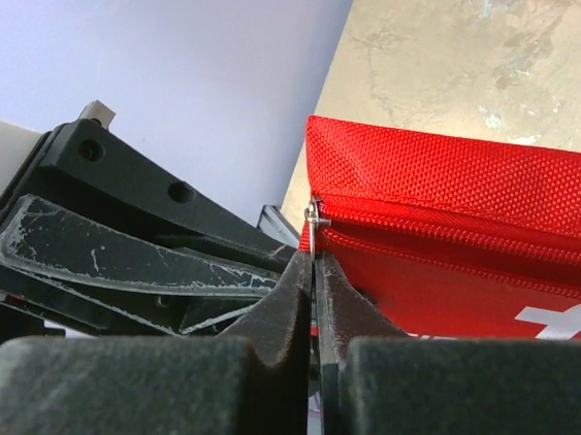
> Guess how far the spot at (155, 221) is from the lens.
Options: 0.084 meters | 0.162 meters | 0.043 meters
0.162 meters
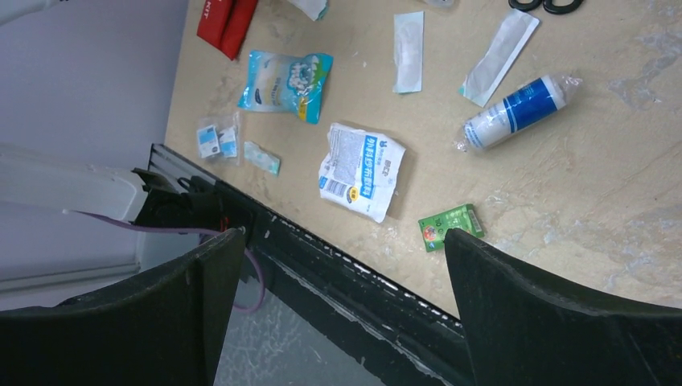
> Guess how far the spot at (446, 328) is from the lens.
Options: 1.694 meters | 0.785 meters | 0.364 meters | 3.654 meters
0.364 meters
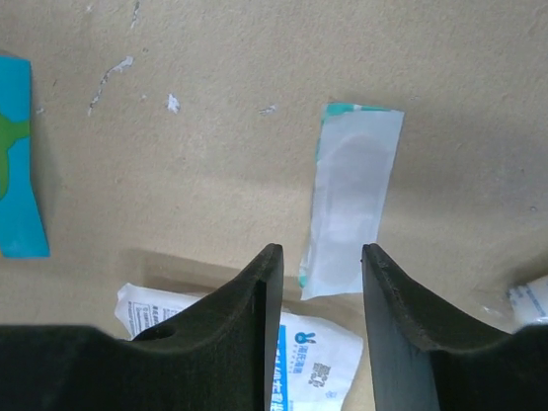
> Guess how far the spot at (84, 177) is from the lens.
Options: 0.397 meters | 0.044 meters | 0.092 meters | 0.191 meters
0.191 meters
